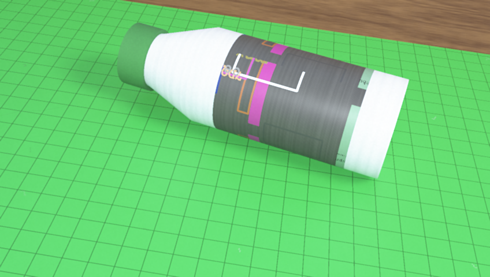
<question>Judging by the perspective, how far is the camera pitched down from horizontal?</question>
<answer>40°</answer>
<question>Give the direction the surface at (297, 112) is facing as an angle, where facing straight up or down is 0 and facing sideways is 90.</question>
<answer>66°</answer>
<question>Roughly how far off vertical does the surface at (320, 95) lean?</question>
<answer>48°</answer>
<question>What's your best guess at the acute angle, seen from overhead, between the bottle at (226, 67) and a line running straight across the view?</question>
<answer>21°</answer>
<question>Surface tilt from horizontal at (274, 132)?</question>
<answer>83°</answer>
